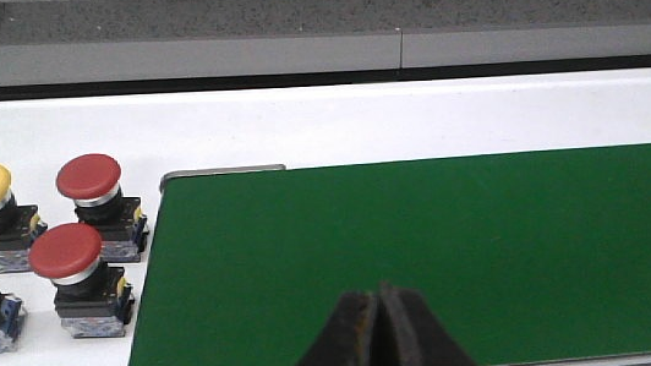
Operator: Wider than 19 mm? I mean the red button seen at (92, 175). Write 1 for yes and 0 for no.
Robot: 1
Operator: please estimate depth for the red button seen at (92, 175)
Answer in mm.
Robot: roughly 375 mm
